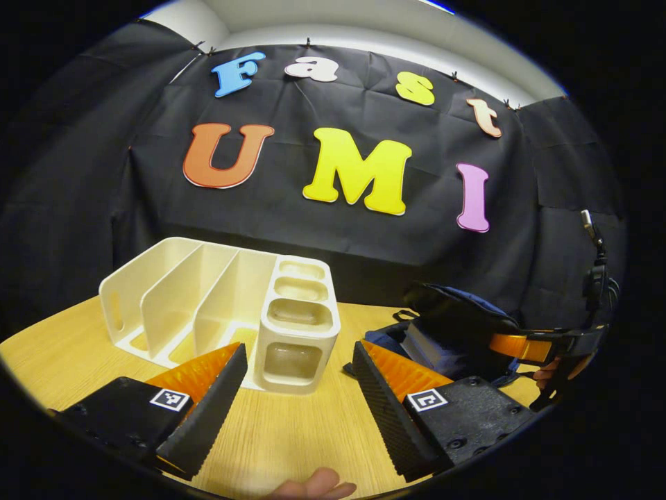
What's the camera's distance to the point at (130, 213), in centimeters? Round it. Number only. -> 51
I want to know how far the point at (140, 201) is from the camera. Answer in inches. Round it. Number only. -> 21
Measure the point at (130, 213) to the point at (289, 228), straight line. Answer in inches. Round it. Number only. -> 23
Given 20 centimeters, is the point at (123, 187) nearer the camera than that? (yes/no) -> no
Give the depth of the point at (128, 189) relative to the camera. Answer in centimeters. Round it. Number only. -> 49
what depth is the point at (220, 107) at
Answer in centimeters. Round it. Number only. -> 54
